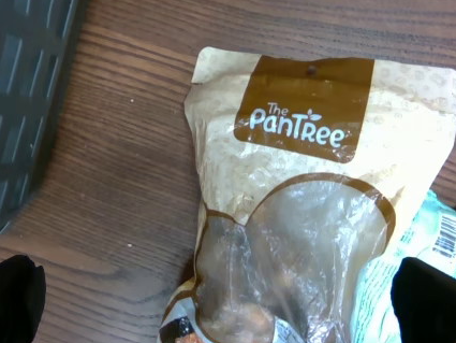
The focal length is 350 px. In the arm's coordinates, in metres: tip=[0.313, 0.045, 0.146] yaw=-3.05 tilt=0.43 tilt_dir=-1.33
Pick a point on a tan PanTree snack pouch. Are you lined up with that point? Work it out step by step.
Tan PanTree snack pouch: at (325, 132)
Spot straight below the gripper: (216, 205)
Gap right in the image ≈ 0.060 m
Gap up in the image ≈ 0.043 m
Image right, in the arm's axes = (cos(yaw), sin(yaw)) = (cos(-3.05), sin(-3.05)) = (-0.996, -0.091)
Image up, in the arm's axes = (-sin(yaw), cos(yaw)) = (0.091, -0.996)
Move = gap right × image right + gap up × image up = 0.060 × (-0.996, -0.091) + 0.043 × (0.091, -0.996) = (-0.056, -0.048) m
Target = tip + move = (0.313, 0.045) + (-0.056, -0.048) = (0.257, -0.003) m
Length of the move = √((-0.056)² + (-0.048)²) = 0.074 m
Lined up (within 0.02 m)? 0.074 ≥ 0.02, so no
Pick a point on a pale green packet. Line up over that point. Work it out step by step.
Pale green packet: at (439, 239)
Spot straight below the gripper: (216, 205)
Gap right in the image ≈ 0.138 m
Gap up in the image ≈ -0.022 m
Image right, in the arm's axes = (cos(yaw), sin(yaw)) = (cos(-3.05), sin(-3.05)) = (-0.996, -0.091)
Image up, in the arm's axes = (-sin(yaw), cos(yaw)) = (0.091, -0.996)
Move = gap right × image right + gap up × image up = 0.138 × (-0.996, -0.091) + (-0.022) × (0.091, -0.996) = (-0.139, 0.009) m
Target = tip + move = (0.313, 0.045) + (-0.139, 0.009) = (0.174, 0.054) m
Length of the move = √((-0.139)² + 0.009²) = 0.139 m
Lined up already (within 0.02 m)? 0.139 ≥ 0.02, so no
